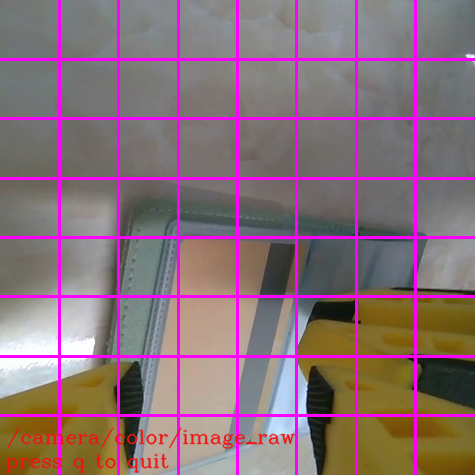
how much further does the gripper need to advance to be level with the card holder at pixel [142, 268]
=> About 3.4 cm
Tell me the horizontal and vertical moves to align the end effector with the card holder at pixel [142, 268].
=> Left by 2.6 cm / up by 1.2 cm
